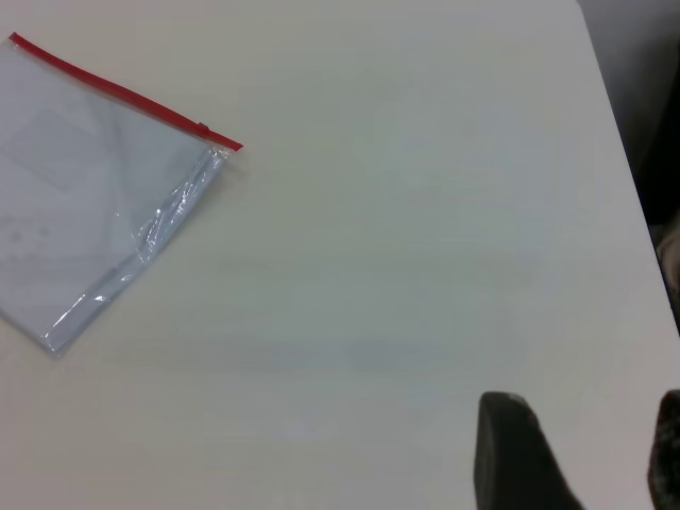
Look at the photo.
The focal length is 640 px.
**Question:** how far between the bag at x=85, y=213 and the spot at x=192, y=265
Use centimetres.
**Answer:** 11.2 centimetres.

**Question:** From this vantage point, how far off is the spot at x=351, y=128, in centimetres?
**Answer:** 62.5 centimetres.

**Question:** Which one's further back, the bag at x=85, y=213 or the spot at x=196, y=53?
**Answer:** The spot at x=196, y=53.

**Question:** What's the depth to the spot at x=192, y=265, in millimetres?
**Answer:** 547 millimetres.

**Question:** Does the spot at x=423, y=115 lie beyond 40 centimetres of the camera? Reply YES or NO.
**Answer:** YES.

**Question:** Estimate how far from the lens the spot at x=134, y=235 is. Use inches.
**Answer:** 22.0 inches.

